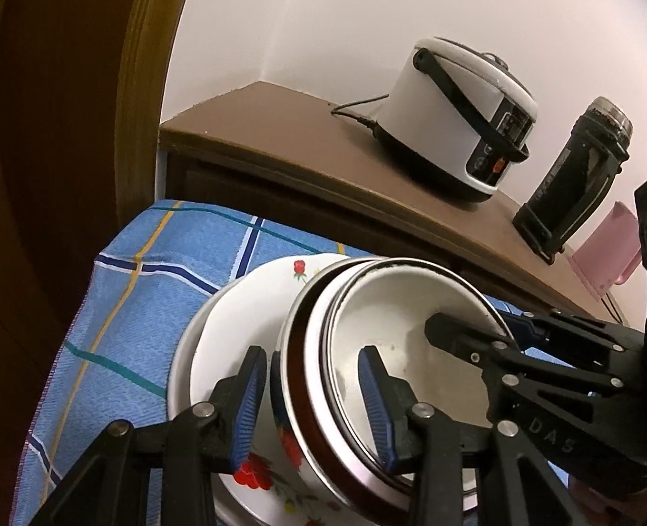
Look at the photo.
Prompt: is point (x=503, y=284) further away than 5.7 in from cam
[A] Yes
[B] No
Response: A

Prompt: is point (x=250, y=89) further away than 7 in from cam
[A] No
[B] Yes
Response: B

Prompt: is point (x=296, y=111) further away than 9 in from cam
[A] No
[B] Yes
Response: B

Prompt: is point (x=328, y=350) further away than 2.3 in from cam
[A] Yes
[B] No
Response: A

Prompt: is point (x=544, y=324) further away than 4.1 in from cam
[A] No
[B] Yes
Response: B

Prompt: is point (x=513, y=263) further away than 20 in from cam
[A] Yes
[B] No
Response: B

